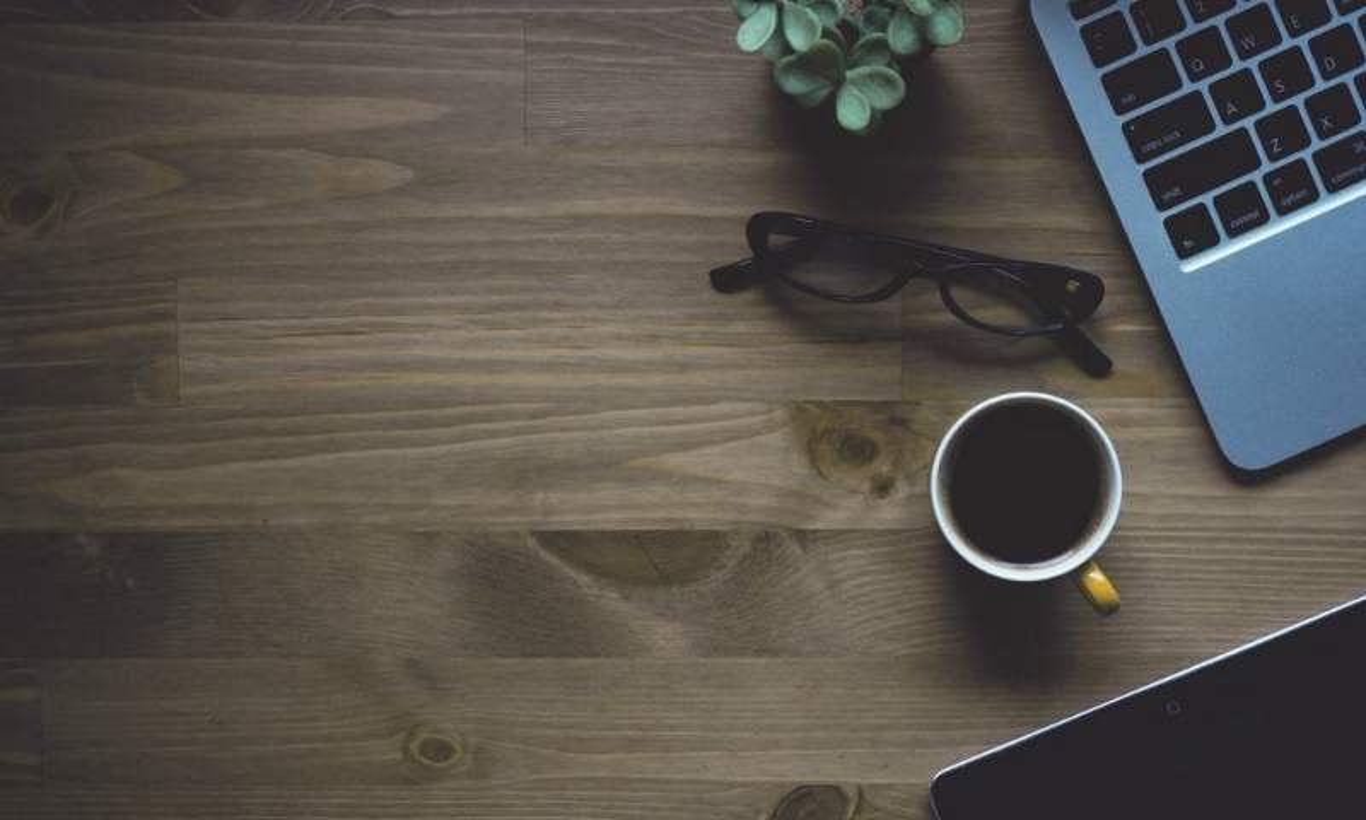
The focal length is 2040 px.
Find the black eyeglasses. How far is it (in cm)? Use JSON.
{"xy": [909, 260], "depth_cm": 74.6}
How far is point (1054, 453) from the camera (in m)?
0.736
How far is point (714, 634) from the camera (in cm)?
75.7
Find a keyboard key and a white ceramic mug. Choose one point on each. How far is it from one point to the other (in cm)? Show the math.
Keyboard key: at (1202, 169), depth ≈ 72.8 cm
White ceramic mug: at (1068, 554), depth ≈ 72.9 cm
Gap across the image ≈ 14.5 cm
Depth gap = 72.9 - 72.8 = 0.1 cm
Straight-line distance = √(gap across the image² + depth gap²) = √(14.5² + 0.1²) = 14.5 cm
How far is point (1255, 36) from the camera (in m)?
0.724
